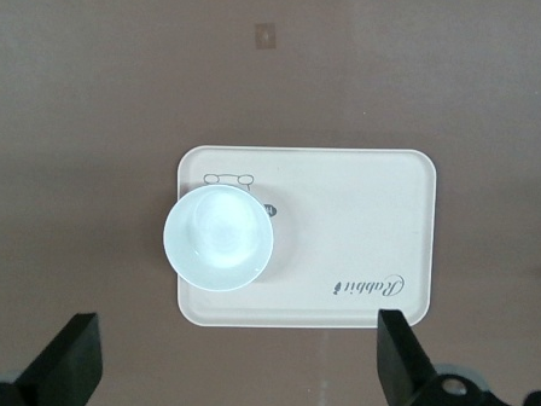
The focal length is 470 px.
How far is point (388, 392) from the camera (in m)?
0.135
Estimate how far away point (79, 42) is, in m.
0.544
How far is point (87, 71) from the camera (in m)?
0.548
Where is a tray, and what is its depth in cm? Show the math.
Position in the image: (352, 210)
Edge pixels: (306, 149), (306, 326)
Size in the image = 326 - 149 = 177 px
True size ≈ 22.0 cm
Depth = focal length × true size / size in the image = 470 × 22.0 / 177 = 58.4 cm
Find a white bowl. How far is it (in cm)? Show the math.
Position in the image: (216, 237)
Edge pixels: (163, 238), (272, 238)
Size in the image = 272 - 163 = 109 px
True size ≈ 11.8 cm
Depth = focal length × true size / size in the image = 470 × 11.8 / 109 = 50.9 cm
